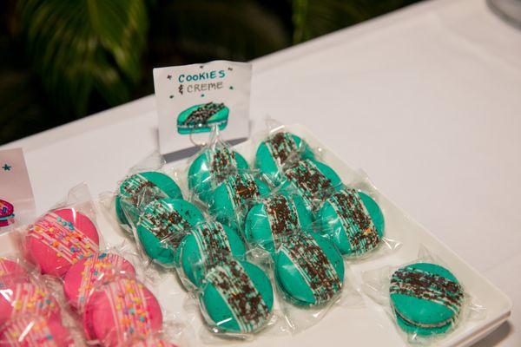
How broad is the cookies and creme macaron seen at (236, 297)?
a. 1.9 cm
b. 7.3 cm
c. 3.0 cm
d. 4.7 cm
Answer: d
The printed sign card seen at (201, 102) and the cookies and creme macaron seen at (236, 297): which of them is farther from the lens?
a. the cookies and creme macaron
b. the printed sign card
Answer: b
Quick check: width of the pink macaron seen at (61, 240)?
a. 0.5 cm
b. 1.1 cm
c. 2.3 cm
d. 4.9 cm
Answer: d
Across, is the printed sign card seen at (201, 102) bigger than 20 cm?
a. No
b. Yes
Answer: a
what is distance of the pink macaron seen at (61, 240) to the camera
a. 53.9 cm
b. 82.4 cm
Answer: a
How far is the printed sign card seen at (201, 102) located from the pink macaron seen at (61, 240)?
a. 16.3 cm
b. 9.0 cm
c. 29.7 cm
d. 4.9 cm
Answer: a
